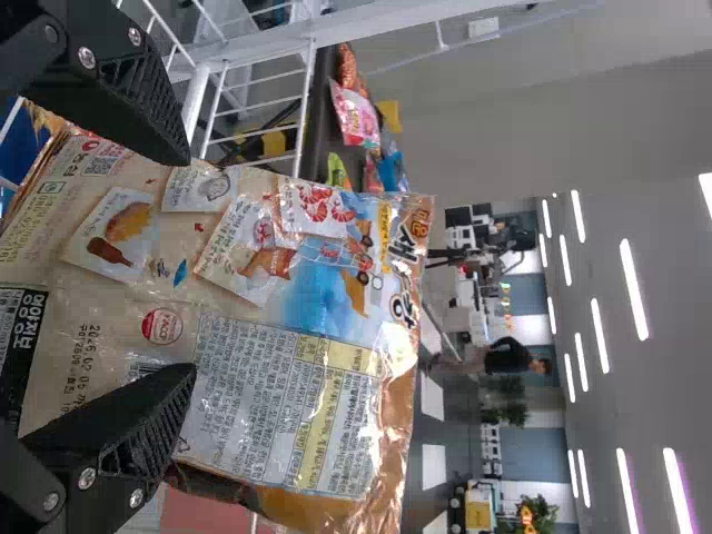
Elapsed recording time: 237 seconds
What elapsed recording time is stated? The stated elapsed recording time is 237 seconds.
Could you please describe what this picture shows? A black two-fingered gripper is positioned around a shiny beige snack bag with Korean text, with a white wire rack, other colourful packages and a large room with bright ceiling lights in the background, all seen turned on its side.
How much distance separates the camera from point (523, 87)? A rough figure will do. 1597 millimetres.
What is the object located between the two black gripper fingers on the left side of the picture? A printed snack bag
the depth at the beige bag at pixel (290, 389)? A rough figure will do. 163 millimetres.
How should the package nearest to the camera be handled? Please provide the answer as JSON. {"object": "snack bag", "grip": "gentle", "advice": "Hold it with light, even pressure and avoid crushing the contents or puncturing the packaging."}
